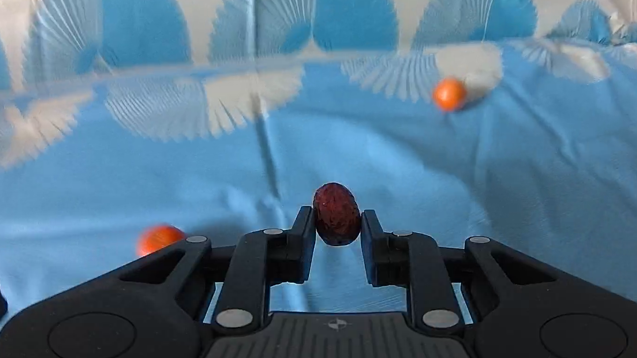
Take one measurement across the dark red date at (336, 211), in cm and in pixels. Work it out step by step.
Real size ≈ 2.5 cm
Opposite edges: (332, 182), (341, 245)
Size in pixels = √((341 − 332)² + (245 − 182)²) = 64 px
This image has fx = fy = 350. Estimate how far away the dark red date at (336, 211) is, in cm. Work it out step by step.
Distance from the camera = focal length × real size / size in pixels = 350 × 2.5 / 64 = 13.7 cm
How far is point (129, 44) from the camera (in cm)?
39.5
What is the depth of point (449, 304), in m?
0.061
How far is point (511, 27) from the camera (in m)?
0.543
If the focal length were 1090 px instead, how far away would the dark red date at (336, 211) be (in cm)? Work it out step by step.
Distance from the camera = focal length × real size / size in pixels = 1090 × 2.5 / 64 = 42.6 cm
